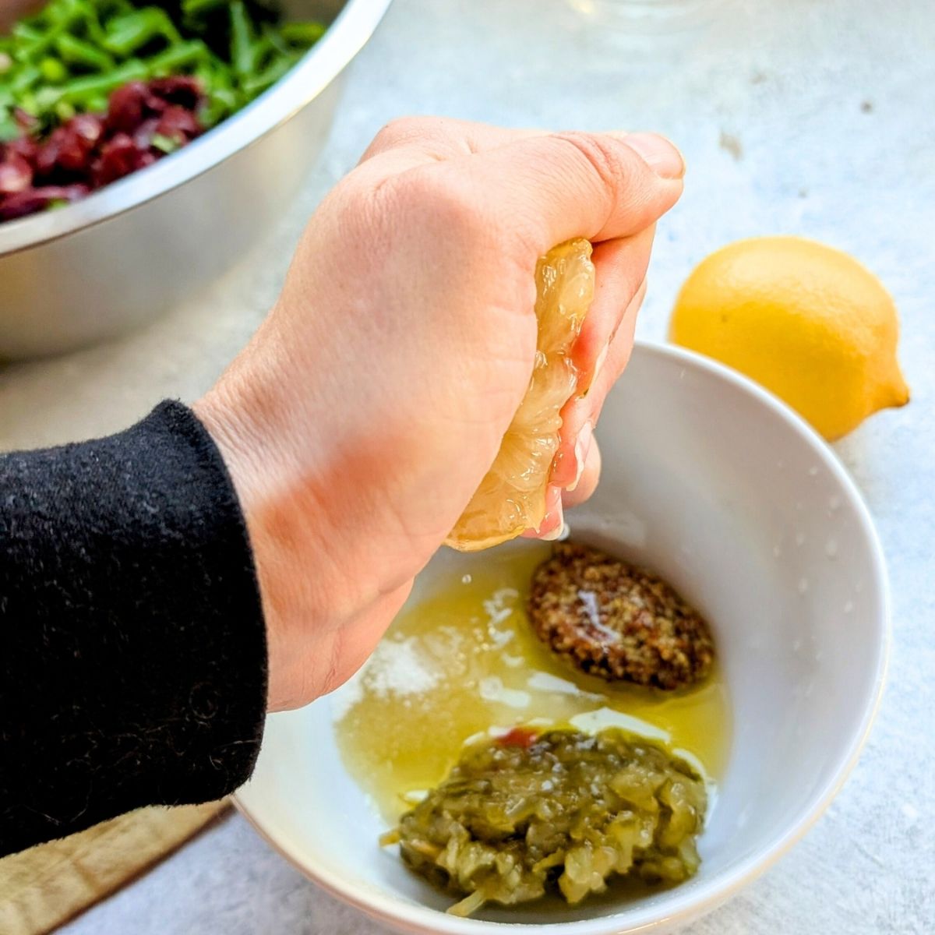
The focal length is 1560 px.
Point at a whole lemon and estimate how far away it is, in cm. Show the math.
Position in the image: (796, 326)
Edge pixels: (693, 270), (907, 388)
Apparent size = √((907 − 693)² + (388 − 270)²) = 244 px
True size ≈ 7.2 cm
Depth = focal length × true size / apparent size = 1560 × 7.2 / 244 = 46.0 cm
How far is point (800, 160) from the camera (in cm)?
56.9
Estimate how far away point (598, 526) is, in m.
0.475
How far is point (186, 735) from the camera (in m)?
0.316
